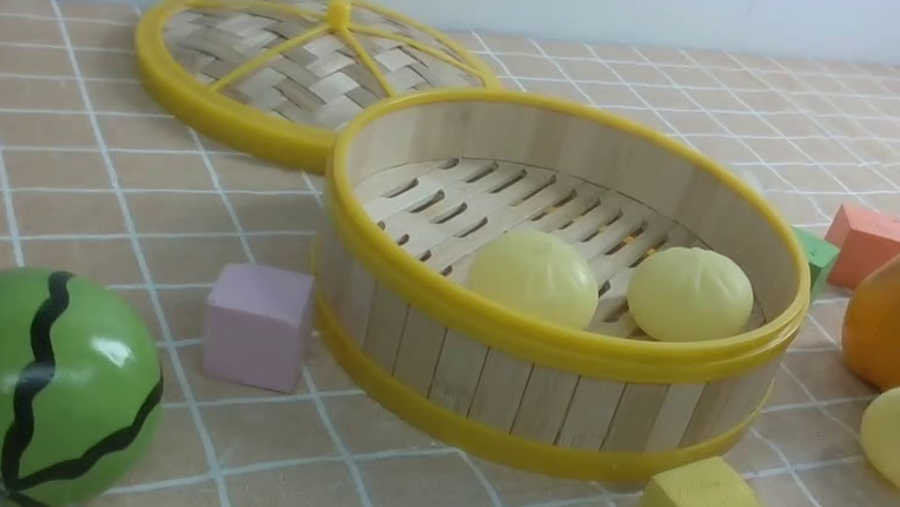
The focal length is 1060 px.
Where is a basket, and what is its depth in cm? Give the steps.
Location: (603, 406)
Opposite edges: (330, 213), (778, 363)
Size in pixels = sqrt((778 - 330)^2 + (363 - 213)^2) = 472 px
True size ≈ 19.3 cm
Distance from the camera = focal length * true size / size in pixels = 1060 * 19.3 / 472 = 43.3 cm
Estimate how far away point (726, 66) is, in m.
0.892
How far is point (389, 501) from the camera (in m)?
0.393
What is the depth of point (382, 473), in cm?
40.5
